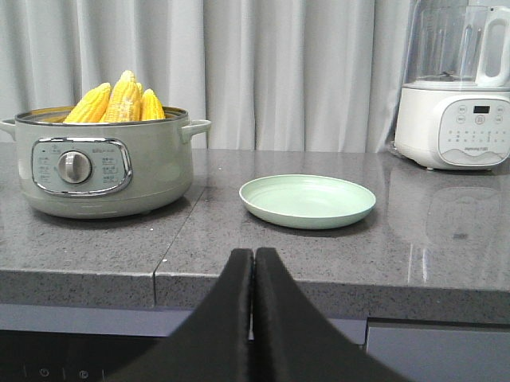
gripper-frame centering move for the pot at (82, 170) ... Left: 203 millimeters / down: 92 millimeters.
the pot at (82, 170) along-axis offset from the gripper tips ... 354 millimeters.
